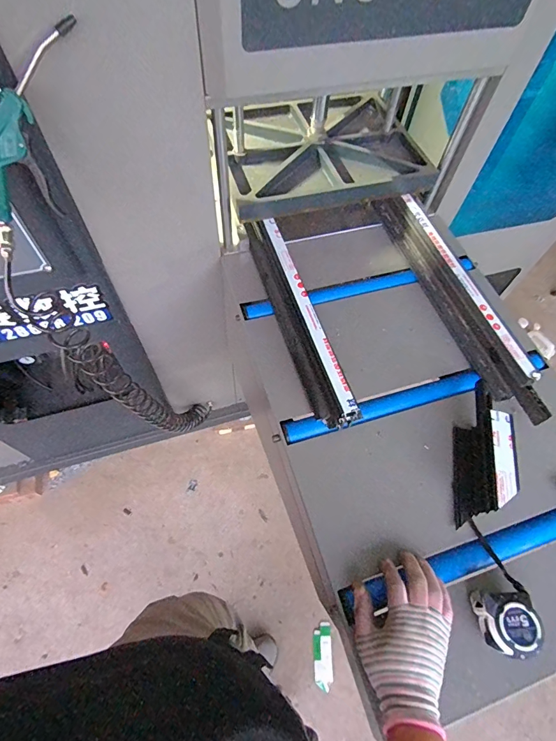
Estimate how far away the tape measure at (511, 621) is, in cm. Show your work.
Opposite edges: (478, 623), (542, 623)
Actual size ≈ 8.1 cm
Size in pixels = 542 - 478 = 64 px
Focal length ≈ 390 px
Distance = focal length · actual size / size in pixels = 390 · 8.1 / 64 = 49.4 cm
